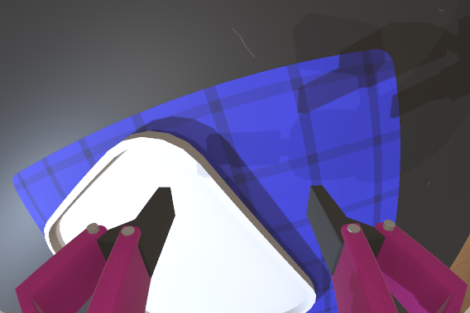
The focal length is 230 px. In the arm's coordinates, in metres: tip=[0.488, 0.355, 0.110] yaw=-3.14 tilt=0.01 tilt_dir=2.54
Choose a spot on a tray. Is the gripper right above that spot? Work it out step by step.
Tray: at (201, 245)
Where the gripper would land: (239, 155)
Error right in the image ≈ -0.033 m
Error up in the image ≈ -0.080 m
Image right, in the arm's axes = (cos(yaw), sin(yaw)) = (cos(-3.14), sin(-3.14)) = (-1.000, -0.002)
Image up, in the arm's axes = (-sin(yaw), cos(yaw)) = (0.002, -1.000)
Move = error right × image right + error up × image up = -0.033 × (-1.000, -0.002) + (-0.080) × (0.002, -1.000) = (0.033, 0.080) m
Goal = tip + move = (0.488, 0.355) + (0.033, 0.080) = (0.521, 0.435) m
Distance to move = √(0.033² + 0.080²) = 0.087 m
Lined up (within 0.02 m)? 0.087 ≥ 0.02, so no
